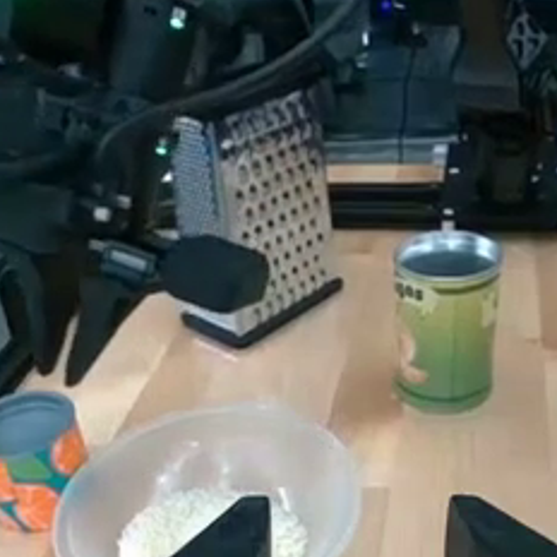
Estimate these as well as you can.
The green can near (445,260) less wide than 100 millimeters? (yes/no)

Yes

